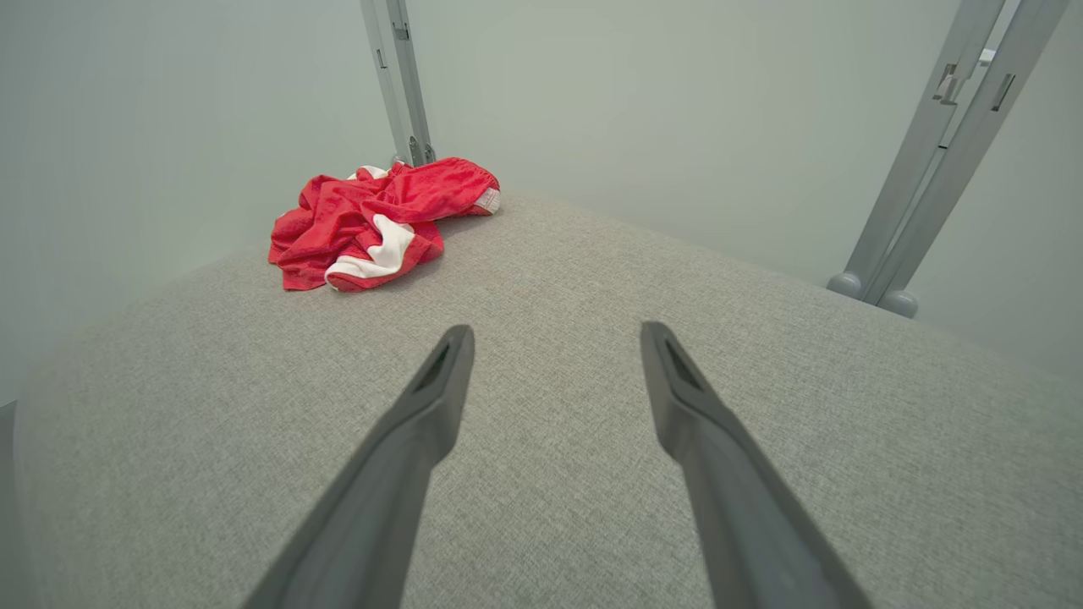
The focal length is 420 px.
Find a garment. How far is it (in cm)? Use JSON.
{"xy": [359, 233], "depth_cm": 34.8}
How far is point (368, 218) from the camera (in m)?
0.347
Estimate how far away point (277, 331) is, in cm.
30.9
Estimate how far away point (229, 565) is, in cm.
18.8
